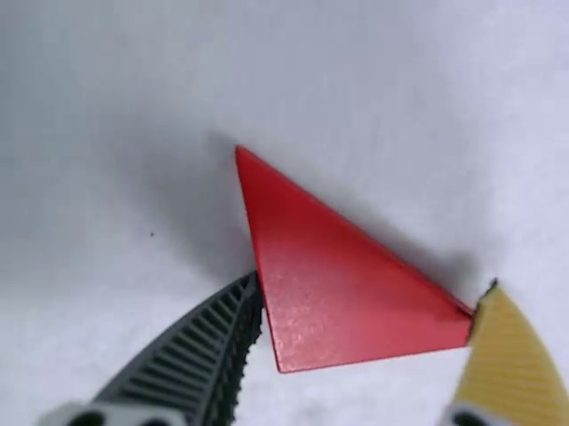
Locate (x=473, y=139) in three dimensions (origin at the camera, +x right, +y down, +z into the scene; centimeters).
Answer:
(5.0, -2.0, 10.6)

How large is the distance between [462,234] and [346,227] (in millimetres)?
35

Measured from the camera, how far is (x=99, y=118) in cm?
10.0

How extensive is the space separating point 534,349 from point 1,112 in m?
0.140

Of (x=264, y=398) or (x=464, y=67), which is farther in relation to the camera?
(x=264, y=398)

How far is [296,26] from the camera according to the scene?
0.093m

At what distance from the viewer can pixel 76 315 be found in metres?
0.121

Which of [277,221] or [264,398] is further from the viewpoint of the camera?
[264,398]

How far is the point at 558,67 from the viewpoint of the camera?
0.100m

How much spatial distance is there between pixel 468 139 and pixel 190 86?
72mm

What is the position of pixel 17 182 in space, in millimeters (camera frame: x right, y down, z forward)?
(-70, -8, 105)

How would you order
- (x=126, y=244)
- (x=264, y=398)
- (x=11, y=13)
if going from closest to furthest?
1. (x=11, y=13)
2. (x=126, y=244)
3. (x=264, y=398)

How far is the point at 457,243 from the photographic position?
115 mm

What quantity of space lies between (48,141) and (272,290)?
6.9cm

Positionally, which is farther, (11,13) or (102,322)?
(102,322)

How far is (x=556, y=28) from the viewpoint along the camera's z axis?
9.7 cm

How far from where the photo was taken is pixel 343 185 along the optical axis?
0.108 meters

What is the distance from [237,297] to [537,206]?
8.7cm

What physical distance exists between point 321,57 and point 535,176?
66mm

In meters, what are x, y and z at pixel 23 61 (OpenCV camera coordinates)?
(-0.061, -0.036, 0.094)

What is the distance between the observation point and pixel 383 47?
9.6cm

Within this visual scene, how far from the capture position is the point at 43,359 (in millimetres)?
126

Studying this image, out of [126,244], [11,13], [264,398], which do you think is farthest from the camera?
[264,398]
